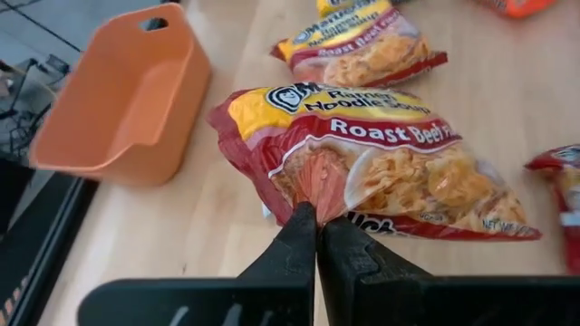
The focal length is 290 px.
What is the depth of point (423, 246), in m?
0.210
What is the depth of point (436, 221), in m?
0.121
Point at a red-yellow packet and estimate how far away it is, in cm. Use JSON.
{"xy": [556, 162], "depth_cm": 18.6}
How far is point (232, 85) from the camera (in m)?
0.351
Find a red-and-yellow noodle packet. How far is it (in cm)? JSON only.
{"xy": [351, 149], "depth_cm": 11.9}
